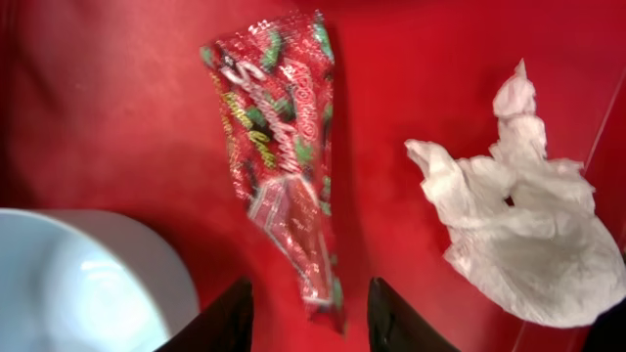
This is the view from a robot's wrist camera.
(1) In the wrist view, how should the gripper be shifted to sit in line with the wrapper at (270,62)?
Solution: 0.7 inches to the left, 2.3 inches up
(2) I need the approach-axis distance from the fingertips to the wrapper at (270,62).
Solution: 2.7 inches
